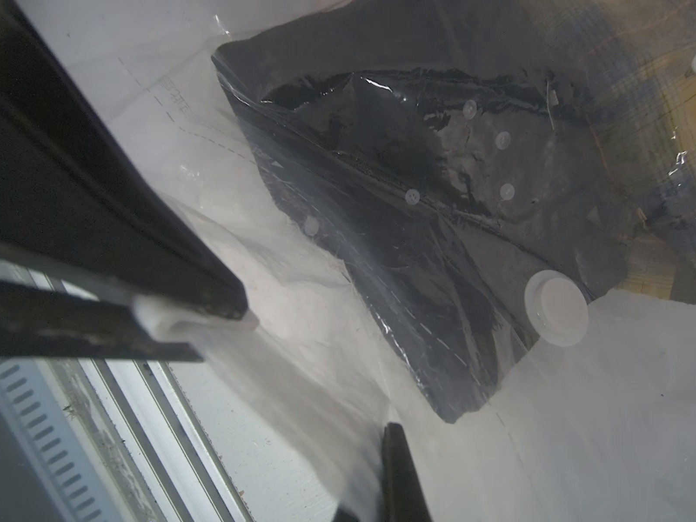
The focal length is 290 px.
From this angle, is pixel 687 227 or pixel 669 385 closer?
pixel 687 227

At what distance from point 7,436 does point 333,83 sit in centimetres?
36.2

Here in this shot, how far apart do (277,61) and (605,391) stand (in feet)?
1.211

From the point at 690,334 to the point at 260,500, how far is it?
41.1cm

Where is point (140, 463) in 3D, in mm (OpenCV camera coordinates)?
(-173, 157, 240)

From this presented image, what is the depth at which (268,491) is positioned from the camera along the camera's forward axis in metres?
0.245

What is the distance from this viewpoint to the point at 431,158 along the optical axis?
7.89 inches

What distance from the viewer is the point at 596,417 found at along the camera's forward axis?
26.5cm

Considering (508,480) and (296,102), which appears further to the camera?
(508,480)

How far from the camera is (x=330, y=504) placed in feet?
0.811

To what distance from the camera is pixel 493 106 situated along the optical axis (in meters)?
0.201

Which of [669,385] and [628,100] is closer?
[628,100]

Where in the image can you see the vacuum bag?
[309,316]

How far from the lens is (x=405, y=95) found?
0.189m

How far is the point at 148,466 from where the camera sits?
0.240 metres

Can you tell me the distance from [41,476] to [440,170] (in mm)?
387

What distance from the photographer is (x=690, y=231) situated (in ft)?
0.672

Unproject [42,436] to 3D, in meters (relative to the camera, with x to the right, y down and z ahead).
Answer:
(-0.251, 0.134, 0.236)
